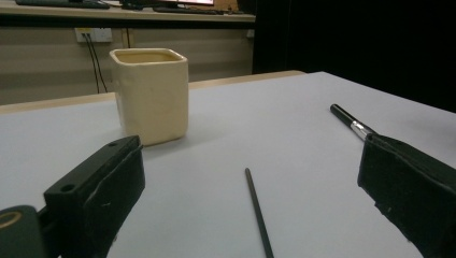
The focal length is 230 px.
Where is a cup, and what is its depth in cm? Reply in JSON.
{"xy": [153, 97], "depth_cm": 27.0}
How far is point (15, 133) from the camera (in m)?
0.31
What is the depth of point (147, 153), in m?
0.29
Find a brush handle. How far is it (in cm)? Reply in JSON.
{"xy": [350, 120], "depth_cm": 39.4}
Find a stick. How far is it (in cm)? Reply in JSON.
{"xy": [258, 212], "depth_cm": 22.3}
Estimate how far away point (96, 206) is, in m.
0.06
